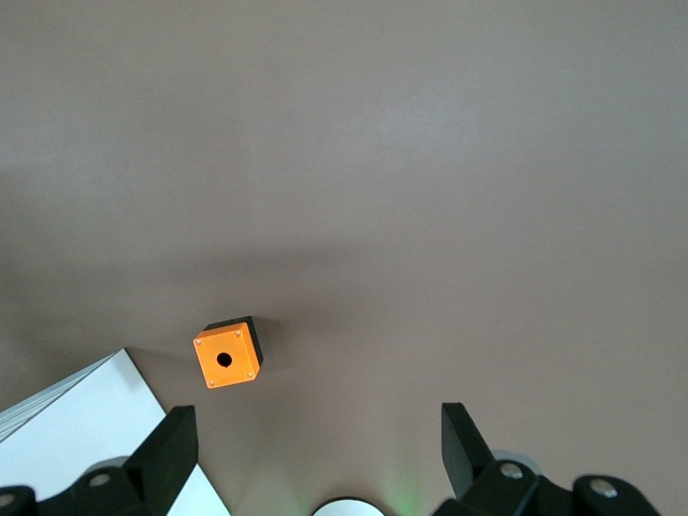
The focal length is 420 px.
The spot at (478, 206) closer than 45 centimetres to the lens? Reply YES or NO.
NO
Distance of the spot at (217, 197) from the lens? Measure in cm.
60.5 centimetres
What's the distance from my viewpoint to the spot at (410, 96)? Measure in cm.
57.5 centimetres
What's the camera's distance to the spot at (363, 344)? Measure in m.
0.646 metres
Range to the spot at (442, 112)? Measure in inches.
22.8 inches
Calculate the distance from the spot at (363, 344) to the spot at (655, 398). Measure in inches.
18.7 inches
